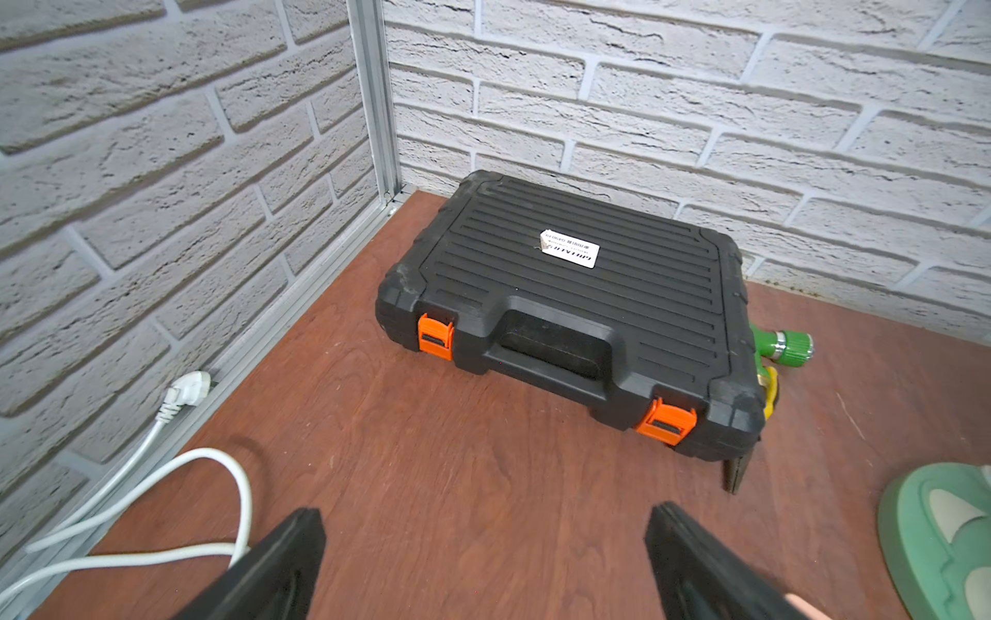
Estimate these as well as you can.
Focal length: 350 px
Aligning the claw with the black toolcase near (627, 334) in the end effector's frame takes 13 centimetres to the right and 7 centimetres down.
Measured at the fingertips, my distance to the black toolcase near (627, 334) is 26 centimetres.
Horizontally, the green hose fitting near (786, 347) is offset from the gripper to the right.
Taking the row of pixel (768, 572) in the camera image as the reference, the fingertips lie above it.
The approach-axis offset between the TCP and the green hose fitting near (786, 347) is 27 centimetres.
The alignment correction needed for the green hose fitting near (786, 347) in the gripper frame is 34 centimetres to the right and 12 centimetres down.
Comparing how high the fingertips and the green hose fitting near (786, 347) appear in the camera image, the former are lower.
